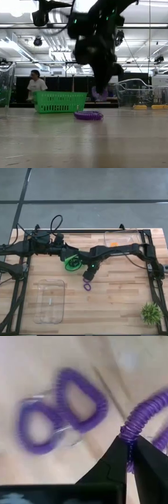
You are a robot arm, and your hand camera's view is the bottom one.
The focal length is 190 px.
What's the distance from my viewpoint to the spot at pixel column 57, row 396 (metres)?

Roughly 0.167m.

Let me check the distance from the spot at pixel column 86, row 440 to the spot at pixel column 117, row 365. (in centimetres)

Roughly 7.3cm.

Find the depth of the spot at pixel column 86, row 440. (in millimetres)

Roughly 174mm.

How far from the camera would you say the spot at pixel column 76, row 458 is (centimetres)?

Roughly 18.5cm.

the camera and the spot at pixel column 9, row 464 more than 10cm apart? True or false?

True.

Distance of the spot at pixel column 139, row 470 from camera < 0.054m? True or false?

False.

